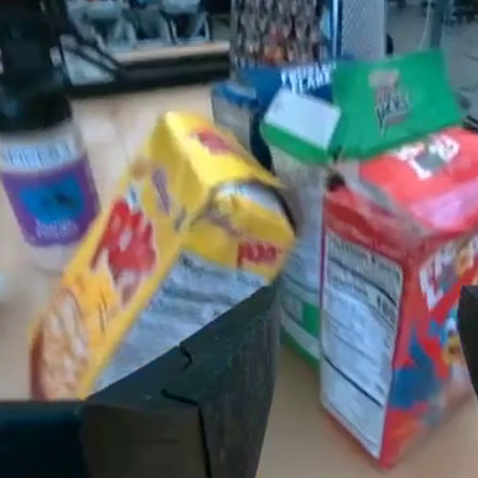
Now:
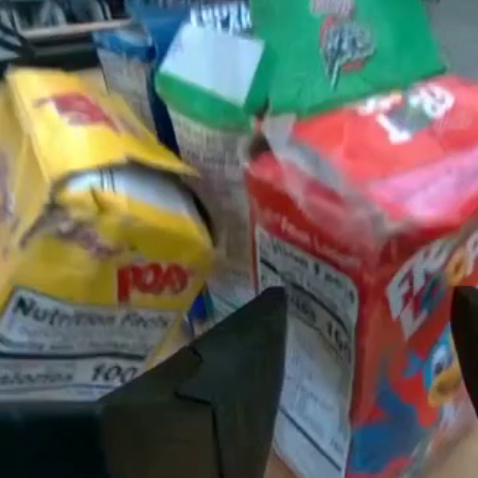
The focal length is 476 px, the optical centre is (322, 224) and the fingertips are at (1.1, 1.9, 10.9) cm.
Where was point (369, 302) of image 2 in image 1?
[410, 280]
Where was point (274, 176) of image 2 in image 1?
[348, 200]
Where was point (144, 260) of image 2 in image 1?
[254, 241]
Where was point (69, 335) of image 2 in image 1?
[205, 284]
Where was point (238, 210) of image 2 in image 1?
[314, 216]
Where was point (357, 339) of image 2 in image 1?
[400, 305]
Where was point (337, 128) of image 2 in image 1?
[386, 167]
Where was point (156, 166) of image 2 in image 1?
[265, 183]
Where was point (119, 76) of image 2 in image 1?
[227, 115]
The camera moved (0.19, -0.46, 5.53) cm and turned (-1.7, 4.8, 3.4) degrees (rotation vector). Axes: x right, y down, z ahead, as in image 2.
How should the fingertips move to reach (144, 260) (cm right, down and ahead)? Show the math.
Match in image 1: (254, 241)
Lens distortion: small
Without the rotation = (254, 241) rotated by (1.7, -4.8, -3.4) degrees = (214, 232)
Shift in x = 214 - 144 = 70 px
Pixels from centre = 214 - 322 = -108 px
Depth = (focal length * move right - pixels from centre * move ahead) / shift = (476 * 0.19 - (-108) * 5.53) / 70 = (90.44 - (-597.24)) / 70 = 687.68 / 70 = 9.8 cm
Right of the camera = (x - centre x) * depth / focal length = (144 - 322) * 9.8 / 476 = -3.7 cm
Down from the camera = (y - centre y) * depth / focal length = (260 - 224) * 9.8 / 476 = 0.7 cm
Offset = (right, down, depth) - fingertips = (-3.7, 0.7, 9.8) - (1.1, 1.9, 10.9) = (-4.8, -1.2, -1.1) cm
If I closed now, would that point be between the fingertips? maybe
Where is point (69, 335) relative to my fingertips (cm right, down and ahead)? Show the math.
Match in image 1: (205, 284)
Lens distortion: small
Without the rotation = (205, 284) rotated by (1.7, -4.8, -3.4) degrees = (166, 279)
Shift in x = 166 - 69 = 97 px
Pixels from centre = 166 - 322 = -156 px
Depth = (focal length * move right - pixels from centre * move ahead) / shift = (476 * 0.19 - (-156) * 5.53) / 97 = (90.44 - (-862.68)) / 97 = 953.12 / 97 = 9.8 cm
Right of the camera = (x - centre x) * depth / focal length = (69 - 322) * 9.8 / 476 = -5.2 cm
Down from the camera = (y - centre y) * depth / focal length = (335 - 224) * 9.8 / 476 = 2.3 cm
Offset = (right, down, depth) - fingertips = (-5.2, 2.3, 9.8) - (1.1, 1.9, 10.9) = (-6.3, 0.4, -1.1) cm
If I closed now, would that point be between the fingertips? no
